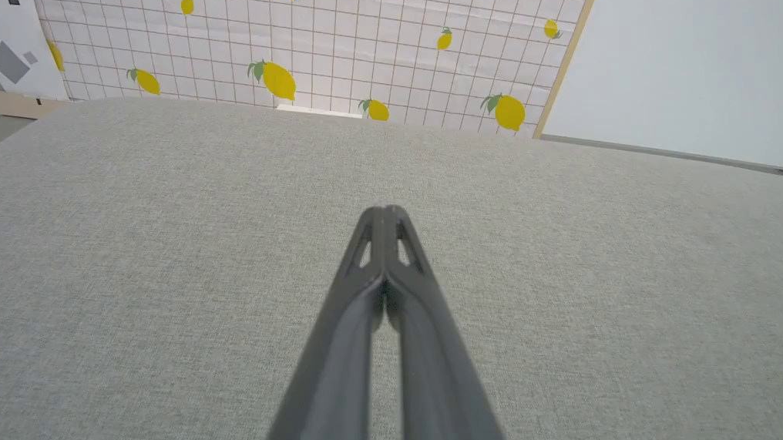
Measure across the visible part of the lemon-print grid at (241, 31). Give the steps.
True size ≈ 125.5 cm
Edge pixels: (47, 31), (571, 31)
Apparent size = 571 − 47 = 524 px
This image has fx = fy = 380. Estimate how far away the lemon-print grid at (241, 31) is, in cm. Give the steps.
Distance = focal length × true size ÷ apparent size = 380 × 125.5 ÷ 524 = 91.0 cm
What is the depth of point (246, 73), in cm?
93.7
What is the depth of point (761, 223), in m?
0.362
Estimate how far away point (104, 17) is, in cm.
86.5
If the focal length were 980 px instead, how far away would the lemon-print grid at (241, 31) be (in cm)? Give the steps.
Distance = focal length × true size ÷ apparent size = 980 × 125.5 ÷ 524 = 234.7 cm
